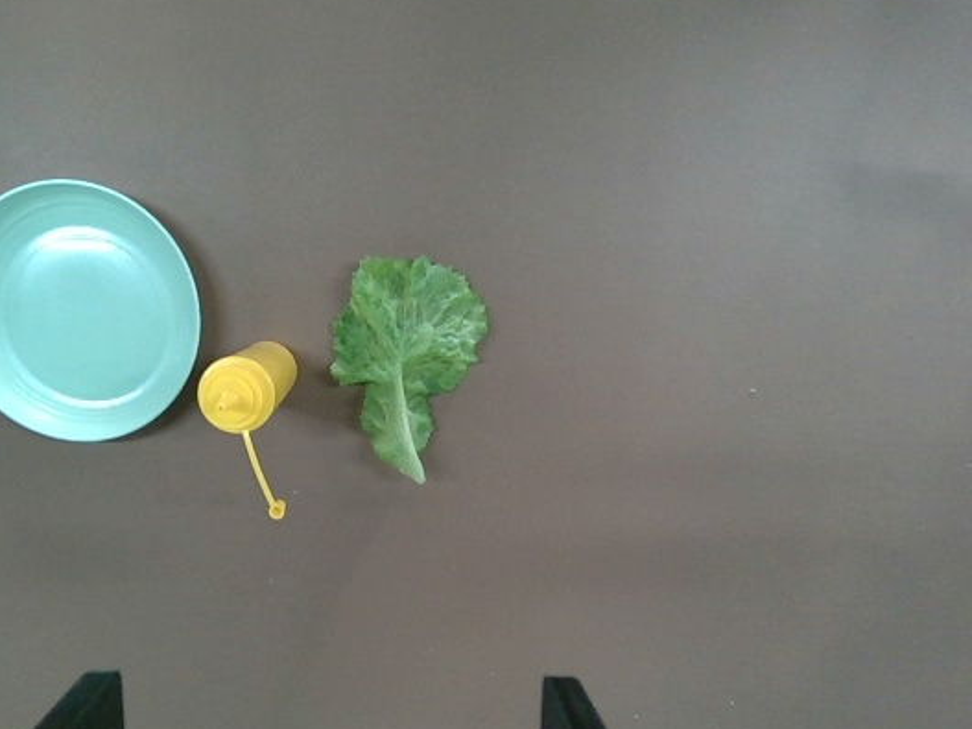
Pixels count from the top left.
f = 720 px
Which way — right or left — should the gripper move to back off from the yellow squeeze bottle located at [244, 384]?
Right
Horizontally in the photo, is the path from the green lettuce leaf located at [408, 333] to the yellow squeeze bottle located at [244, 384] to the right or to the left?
Left
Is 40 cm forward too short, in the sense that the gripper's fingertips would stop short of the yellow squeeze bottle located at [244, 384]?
Nope
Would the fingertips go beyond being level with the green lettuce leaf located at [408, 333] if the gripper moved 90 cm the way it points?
Yep
